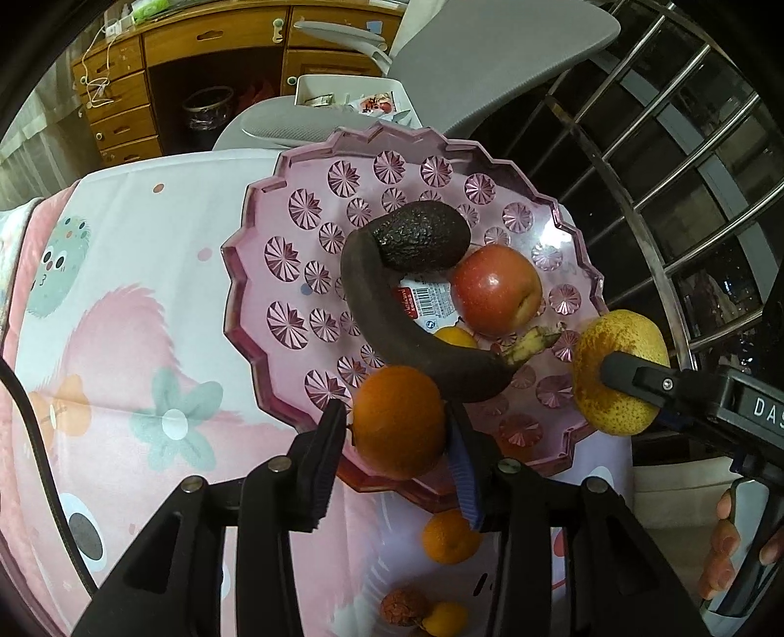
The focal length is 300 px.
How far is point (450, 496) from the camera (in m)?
0.12
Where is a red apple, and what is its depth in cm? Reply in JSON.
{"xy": [496, 286], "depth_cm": 18.8}
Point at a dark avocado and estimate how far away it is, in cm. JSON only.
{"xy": [426, 235], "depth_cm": 19.2}
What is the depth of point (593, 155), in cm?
38.4
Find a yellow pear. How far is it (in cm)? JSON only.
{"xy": [613, 412], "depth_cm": 11.8}
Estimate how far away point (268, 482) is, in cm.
6.7
